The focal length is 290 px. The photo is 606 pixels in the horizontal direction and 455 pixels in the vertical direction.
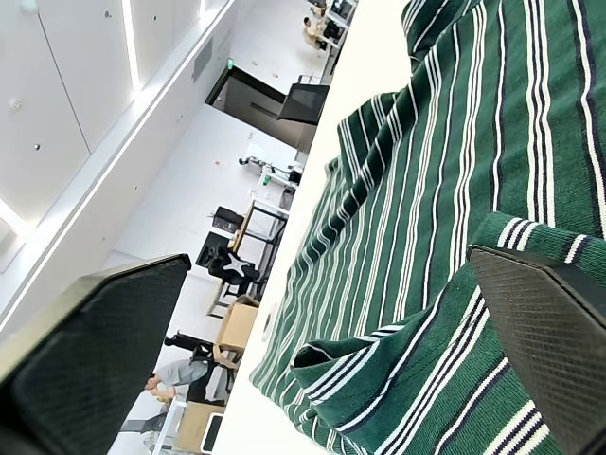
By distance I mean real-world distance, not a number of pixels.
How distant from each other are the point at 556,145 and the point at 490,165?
0.034 metres

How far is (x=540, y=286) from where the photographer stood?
0.215ft

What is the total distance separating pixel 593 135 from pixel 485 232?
54mm

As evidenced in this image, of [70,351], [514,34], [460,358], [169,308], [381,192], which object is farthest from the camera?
[381,192]

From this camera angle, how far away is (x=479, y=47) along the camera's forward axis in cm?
20.4

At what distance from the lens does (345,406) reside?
150 mm

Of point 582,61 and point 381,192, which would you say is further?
point 381,192

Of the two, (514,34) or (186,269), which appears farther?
(514,34)

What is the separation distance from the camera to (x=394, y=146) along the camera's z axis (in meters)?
0.297

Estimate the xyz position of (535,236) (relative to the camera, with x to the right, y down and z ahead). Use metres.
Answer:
(0.082, -0.003, 0.107)

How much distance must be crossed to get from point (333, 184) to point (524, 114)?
0.314 meters

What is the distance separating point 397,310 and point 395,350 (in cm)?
4.6

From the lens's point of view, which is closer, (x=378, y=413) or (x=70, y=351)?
(x=70, y=351)

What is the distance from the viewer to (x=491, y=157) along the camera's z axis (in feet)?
0.529

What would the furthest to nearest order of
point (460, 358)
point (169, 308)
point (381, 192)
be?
point (381, 192), point (460, 358), point (169, 308)

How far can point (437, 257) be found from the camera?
0.175 metres

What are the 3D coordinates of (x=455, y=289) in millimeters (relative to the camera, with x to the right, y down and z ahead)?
(69, 22, 140)

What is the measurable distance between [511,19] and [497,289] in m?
0.197

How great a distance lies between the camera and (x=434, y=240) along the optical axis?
0.183m

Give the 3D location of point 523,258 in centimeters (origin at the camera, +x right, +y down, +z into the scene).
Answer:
(5.3, 0.4, 7.2)

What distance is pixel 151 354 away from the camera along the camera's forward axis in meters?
0.074

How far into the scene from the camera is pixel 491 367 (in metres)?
0.113

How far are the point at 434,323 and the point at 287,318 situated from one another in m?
0.306
